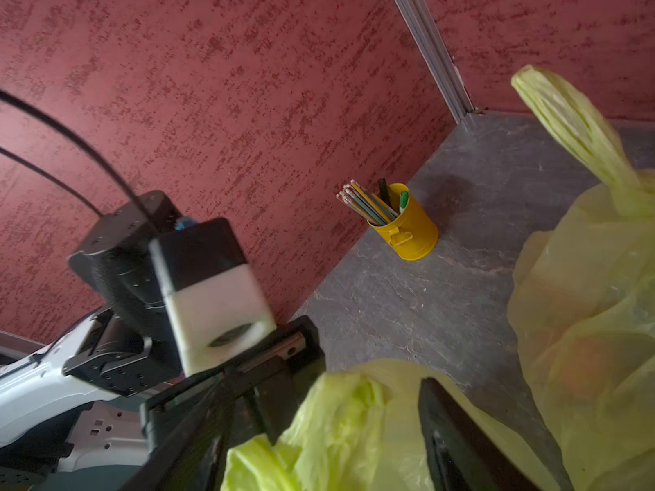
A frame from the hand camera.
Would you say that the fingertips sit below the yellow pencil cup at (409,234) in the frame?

yes

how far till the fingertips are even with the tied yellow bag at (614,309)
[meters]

0.098

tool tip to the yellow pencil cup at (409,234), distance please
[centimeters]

43.2

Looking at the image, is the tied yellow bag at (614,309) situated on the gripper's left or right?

right

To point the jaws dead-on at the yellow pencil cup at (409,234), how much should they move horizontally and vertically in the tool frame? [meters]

right by 0.154, then down by 0.123

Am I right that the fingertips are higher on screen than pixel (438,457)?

yes

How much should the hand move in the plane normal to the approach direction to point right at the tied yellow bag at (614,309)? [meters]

right by 0.213, then down by 0.044

